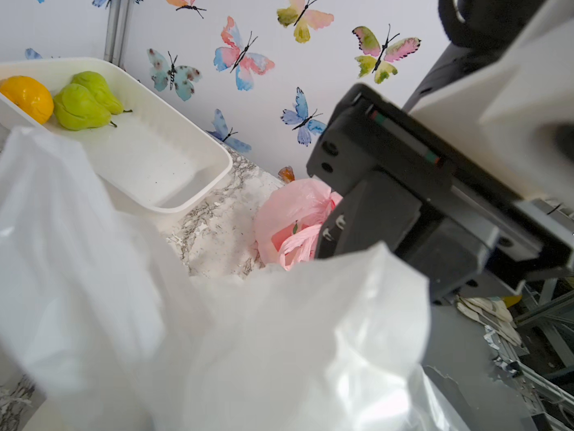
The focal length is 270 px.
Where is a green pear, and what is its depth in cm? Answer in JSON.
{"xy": [78, 111], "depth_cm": 46.7}
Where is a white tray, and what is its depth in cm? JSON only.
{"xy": [157, 160], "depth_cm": 55.1}
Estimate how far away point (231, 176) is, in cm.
64.9
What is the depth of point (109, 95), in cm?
53.4
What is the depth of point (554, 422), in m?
0.59
